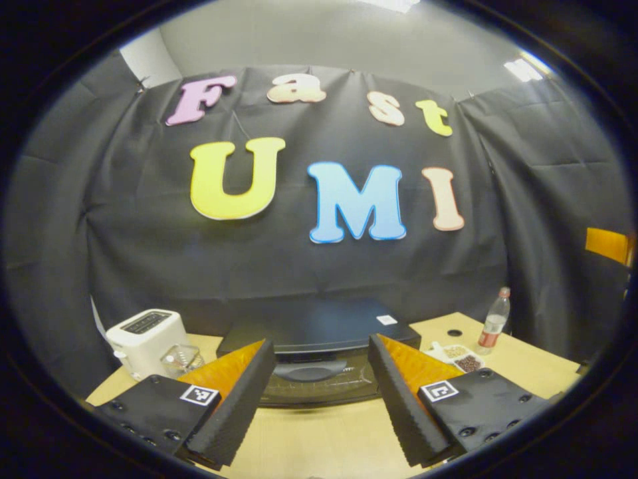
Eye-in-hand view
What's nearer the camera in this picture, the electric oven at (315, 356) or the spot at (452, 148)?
electric oven at (315, 356)
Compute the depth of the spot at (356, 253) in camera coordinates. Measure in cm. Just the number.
78.1
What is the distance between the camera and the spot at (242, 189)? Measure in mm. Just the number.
724
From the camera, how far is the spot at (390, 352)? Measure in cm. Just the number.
11.3
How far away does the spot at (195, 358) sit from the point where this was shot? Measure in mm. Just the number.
376
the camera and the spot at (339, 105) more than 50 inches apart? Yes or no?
No.
